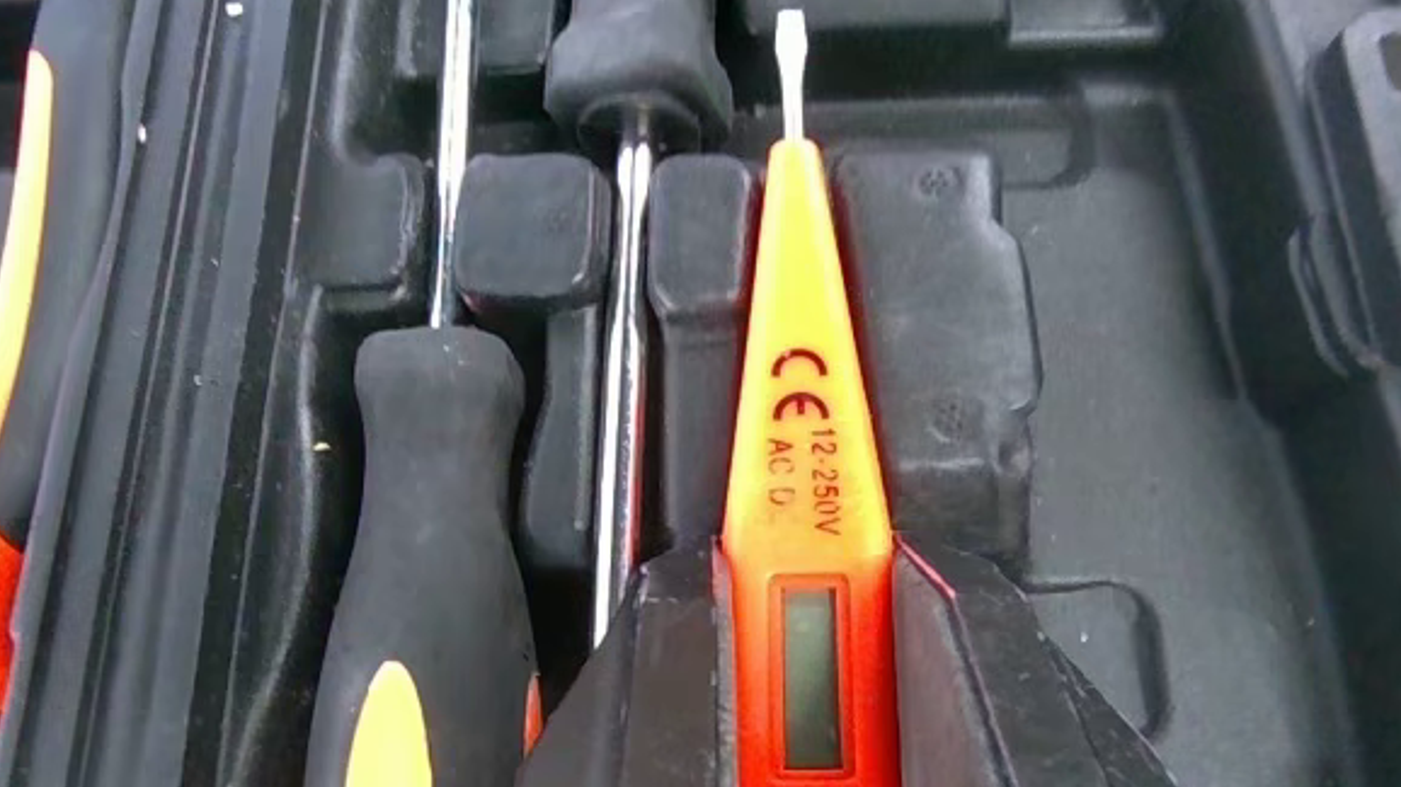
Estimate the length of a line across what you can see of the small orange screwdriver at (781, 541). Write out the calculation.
Physical span ≈ 1.6 cm
Edges: (723, 543), (890, 540)
Apparent span = √((890 − 723)² + (543 − 540)²) = 167 px
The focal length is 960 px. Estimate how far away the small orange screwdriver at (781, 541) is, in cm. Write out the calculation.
Distance from the camera = focal length × physical span / apparent span = 960 × 1.6 / 167 = 9.2 cm
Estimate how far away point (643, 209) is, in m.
0.116
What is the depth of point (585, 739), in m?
0.069
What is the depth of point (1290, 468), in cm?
11.4
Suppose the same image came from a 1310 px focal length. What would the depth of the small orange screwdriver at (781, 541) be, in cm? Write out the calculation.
Distance from the camera = focal length × physical span / apparent span = 1310 × 1.6 / 167 = 12.6 cm
